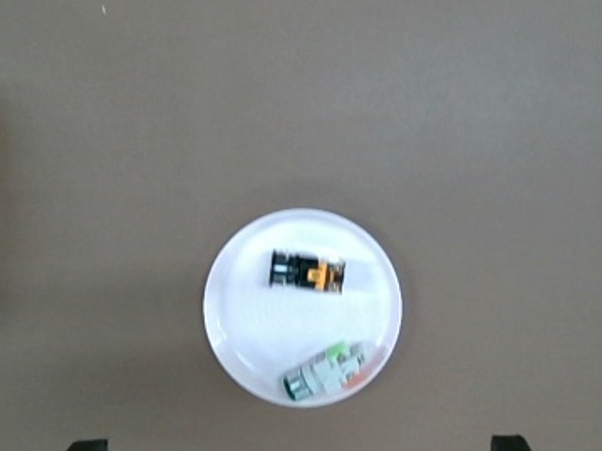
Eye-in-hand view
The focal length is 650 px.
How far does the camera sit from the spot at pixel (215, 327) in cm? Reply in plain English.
Seen from the camera, the spot at pixel (215, 327) lies at a depth of 61.9 centimetres.
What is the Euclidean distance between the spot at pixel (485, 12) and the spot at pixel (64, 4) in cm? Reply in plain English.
The real-world distance between the spot at pixel (485, 12) and the spot at pixel (64, 4) is approximately 39.3 centimetres.
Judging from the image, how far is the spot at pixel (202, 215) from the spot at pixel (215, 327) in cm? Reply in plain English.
Straight-line distance, the spot at pixel (202, 215) to the spot at pixel (215, 327): 10.7 centimetres.
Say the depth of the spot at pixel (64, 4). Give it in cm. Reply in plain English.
The spot at pixel (64, 4) sits 61.6 centimetres from the camera.
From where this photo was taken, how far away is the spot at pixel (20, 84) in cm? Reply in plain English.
From where the picture was taken, the spot at pixel (20, 84) is about 62.5 centimetres away.
